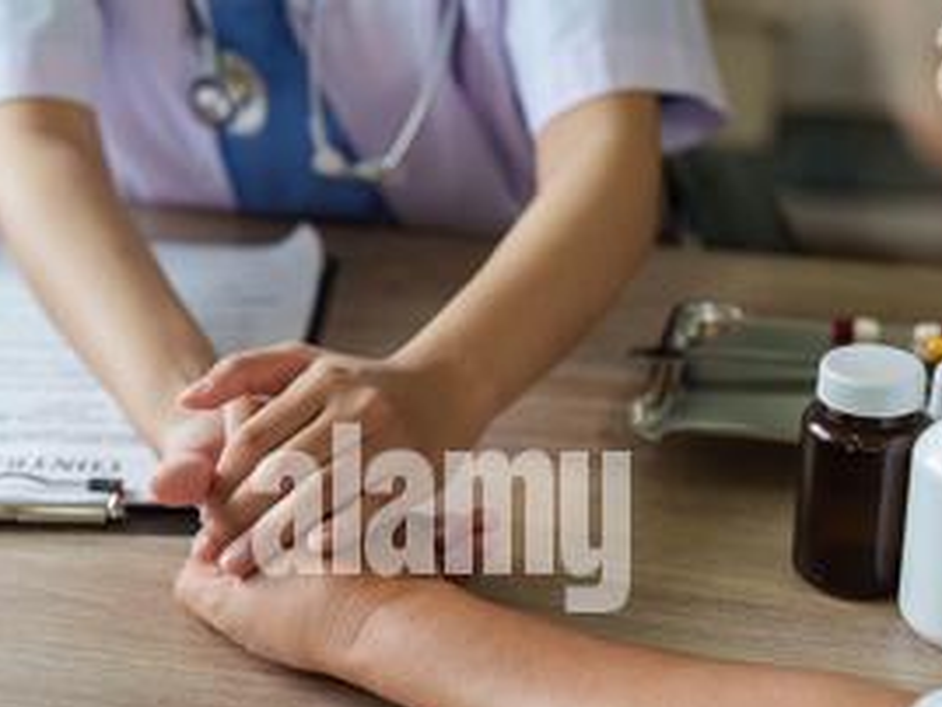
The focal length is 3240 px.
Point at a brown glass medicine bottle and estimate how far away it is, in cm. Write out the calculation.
Position in the image: (859, 470)
Edge pixels: (842, 596), (877, 348)
Size in pixels = √((877 - 842)² + (596 - 348)²) = 250 px
Real size ≈ 9.7 cm
Distance from the camera = focal length · real size / size in pixels = 3240 · 9.7 / 250 = 125.7 cm
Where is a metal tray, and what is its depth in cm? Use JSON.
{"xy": [786, 369], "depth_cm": 140.1}
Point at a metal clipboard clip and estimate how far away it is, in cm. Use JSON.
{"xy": [8, 509], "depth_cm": 133.4}
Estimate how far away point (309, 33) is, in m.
1.539
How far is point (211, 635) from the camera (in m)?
1.272
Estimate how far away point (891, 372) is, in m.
1.232
